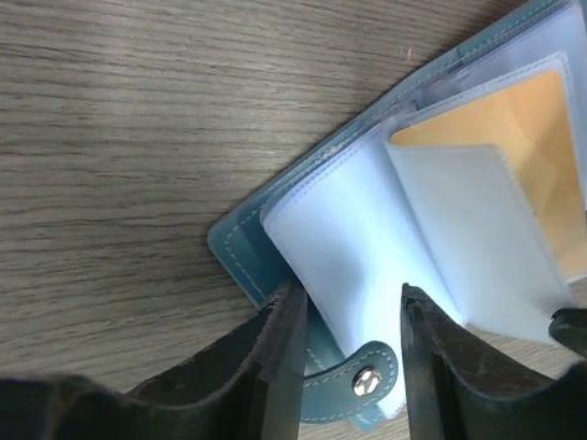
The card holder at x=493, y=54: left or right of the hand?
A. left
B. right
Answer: B
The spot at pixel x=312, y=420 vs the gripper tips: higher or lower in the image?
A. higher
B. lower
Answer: B
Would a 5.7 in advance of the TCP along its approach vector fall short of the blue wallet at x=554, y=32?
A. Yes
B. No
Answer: B
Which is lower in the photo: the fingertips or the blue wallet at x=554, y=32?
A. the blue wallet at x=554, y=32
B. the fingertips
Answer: B
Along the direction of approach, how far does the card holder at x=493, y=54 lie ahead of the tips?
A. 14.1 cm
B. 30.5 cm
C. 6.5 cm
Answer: C
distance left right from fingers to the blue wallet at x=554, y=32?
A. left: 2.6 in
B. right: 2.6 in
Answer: B
